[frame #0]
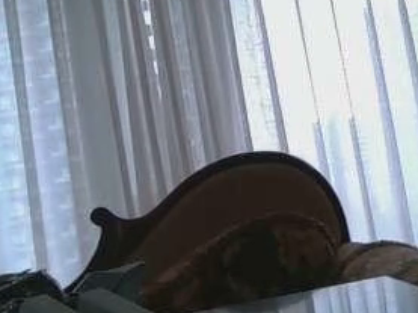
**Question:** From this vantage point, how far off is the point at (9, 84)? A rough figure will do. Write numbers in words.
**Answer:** Two hundred fifty-three centimetres

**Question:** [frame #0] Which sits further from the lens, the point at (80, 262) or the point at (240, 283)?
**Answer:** The point at (80, 262)

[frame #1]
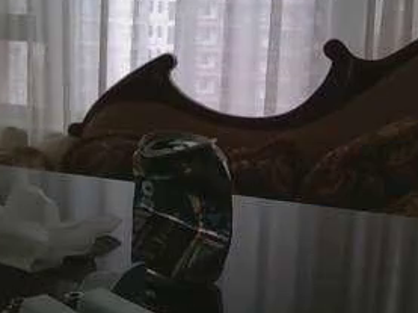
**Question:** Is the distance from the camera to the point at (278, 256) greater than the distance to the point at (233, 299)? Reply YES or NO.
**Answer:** YES

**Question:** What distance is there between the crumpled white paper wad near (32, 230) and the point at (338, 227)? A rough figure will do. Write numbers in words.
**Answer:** Twenty-seven centimetres

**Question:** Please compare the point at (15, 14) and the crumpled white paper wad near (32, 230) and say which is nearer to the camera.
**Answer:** The crumpled white paper wad near (32, 230)

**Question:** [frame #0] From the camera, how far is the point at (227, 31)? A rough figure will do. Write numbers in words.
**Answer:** Two hundred sixty-five centimetres

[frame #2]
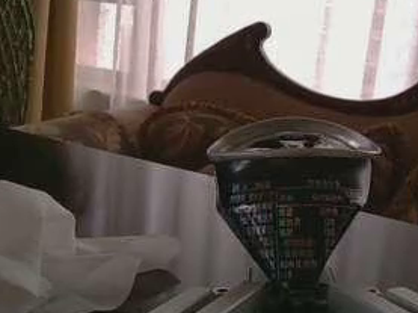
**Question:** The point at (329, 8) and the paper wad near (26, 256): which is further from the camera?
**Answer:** The point at (329, 8)

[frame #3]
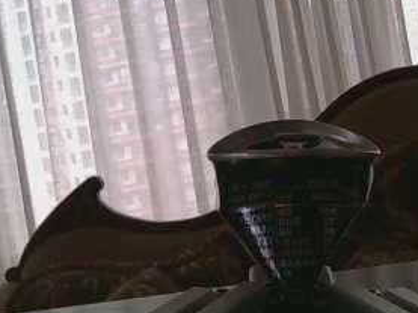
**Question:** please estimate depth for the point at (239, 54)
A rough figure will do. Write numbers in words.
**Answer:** Two hundred forty-three centimetres

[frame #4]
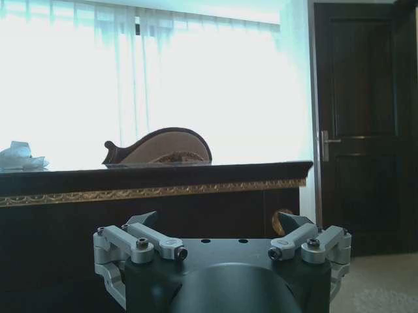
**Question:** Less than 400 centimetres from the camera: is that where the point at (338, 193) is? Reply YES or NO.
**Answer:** YES

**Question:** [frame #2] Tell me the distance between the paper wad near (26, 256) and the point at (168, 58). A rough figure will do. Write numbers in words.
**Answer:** Two hundred thirty-three centimetres

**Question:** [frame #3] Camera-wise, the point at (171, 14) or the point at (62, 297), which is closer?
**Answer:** The point at (62, 297)

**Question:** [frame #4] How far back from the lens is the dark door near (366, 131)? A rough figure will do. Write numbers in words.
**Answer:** One hundred seventy-nine centimetres

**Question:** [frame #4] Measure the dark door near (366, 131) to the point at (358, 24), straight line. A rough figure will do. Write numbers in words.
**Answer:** Seventy-seven centimetres

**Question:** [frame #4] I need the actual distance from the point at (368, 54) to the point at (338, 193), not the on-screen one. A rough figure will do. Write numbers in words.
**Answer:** One hundred one centimetres

